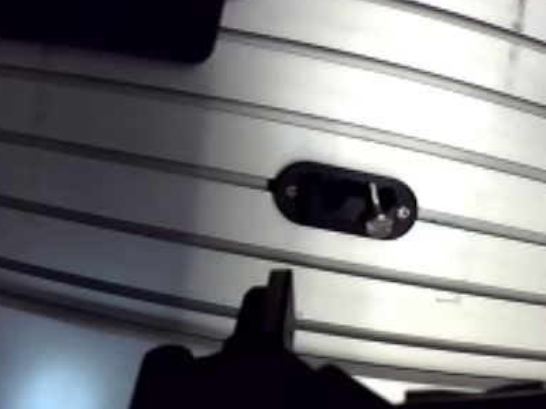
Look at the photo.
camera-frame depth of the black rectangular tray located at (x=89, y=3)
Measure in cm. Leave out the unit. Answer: 35.8
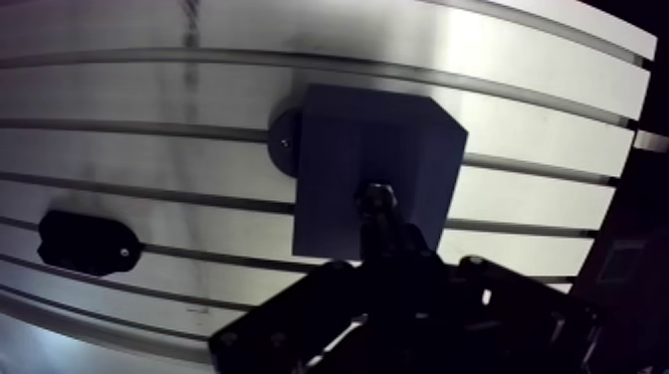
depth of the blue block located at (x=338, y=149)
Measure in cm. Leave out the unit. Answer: 16.5
